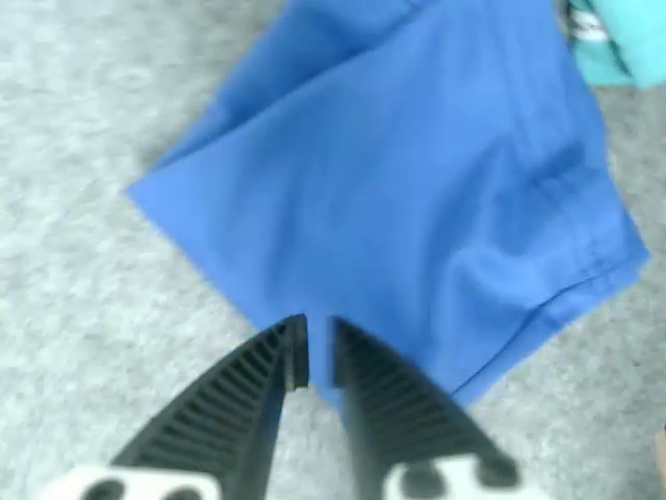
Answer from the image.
the spot at x=373, y=142 behind the spot at x=475, y=477 (depth): 4.8 in
measured depth of the blue shirt at x=416, y=188: 7.8 in
the spot at x=562, y=53-to-spot at x=124, y=294 depth gap: 1.9 in
farther from camera (the spot at x=658, y=221 vs the spot at x=120, y=439): The spot at x=120, y=439
the blue shirt at x=416, y=188 → the spot at x=373, y=142 length: 1.0 in
